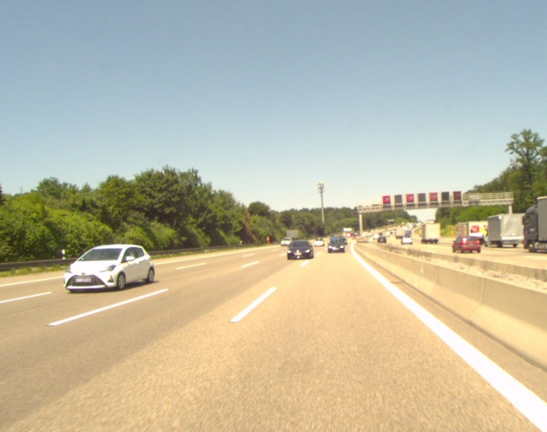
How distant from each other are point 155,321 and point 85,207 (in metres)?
42.9

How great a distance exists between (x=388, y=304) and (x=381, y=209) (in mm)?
65766

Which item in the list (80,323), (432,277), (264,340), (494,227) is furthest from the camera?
(494,227)

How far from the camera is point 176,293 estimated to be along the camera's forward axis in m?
15.0

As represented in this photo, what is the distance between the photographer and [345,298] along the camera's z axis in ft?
40.2

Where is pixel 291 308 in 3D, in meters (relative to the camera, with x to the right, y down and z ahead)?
(0.49, 2.24, 10.97)

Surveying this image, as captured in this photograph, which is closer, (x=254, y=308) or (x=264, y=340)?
(x=264, y=340)

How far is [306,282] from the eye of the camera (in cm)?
1698

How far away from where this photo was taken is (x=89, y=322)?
10.4 metres

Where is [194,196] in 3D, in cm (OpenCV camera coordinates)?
(-1291, -306, 8239)

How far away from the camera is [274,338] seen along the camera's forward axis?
25.4ft

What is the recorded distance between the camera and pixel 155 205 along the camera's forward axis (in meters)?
73.3

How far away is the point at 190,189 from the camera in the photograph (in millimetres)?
81981

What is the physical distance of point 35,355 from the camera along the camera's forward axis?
7.44 m

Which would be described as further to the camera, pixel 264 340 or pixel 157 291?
pixel 157 291

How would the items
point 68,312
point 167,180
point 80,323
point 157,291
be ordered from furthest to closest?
point 167,180 → point 157,291 → point 68,312 → point 80,323

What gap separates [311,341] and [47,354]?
4.09 meters

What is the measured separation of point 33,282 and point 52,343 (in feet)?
50.5

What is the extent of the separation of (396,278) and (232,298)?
21.5 feet

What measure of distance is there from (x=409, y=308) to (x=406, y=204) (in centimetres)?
6682

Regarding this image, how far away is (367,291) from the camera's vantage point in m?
13.6

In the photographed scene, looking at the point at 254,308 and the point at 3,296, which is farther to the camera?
the point at 3,296

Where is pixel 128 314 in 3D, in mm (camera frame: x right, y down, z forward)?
(-3300, 2342, 11161)
